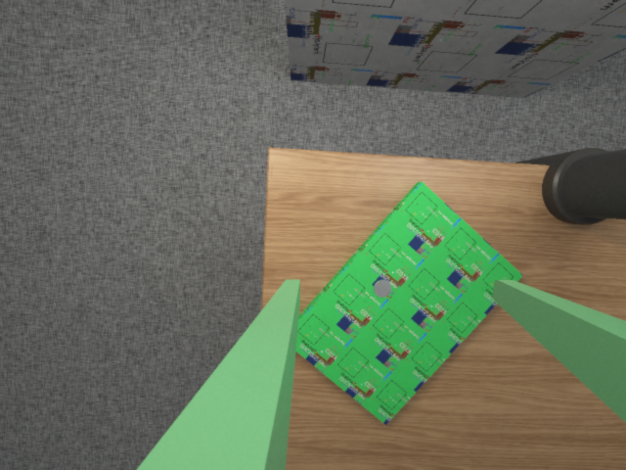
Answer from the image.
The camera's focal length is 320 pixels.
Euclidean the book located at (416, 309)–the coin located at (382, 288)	5.0 centimetres
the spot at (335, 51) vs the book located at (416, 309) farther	The spot at (335, 51)
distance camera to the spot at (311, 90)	103.7 centimetres
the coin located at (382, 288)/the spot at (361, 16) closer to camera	The coin located at (382, 288)
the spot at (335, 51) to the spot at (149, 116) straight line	62.2 centimetres
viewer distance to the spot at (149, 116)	102.4 centimetres
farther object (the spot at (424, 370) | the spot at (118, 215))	The spot at (118, 215)
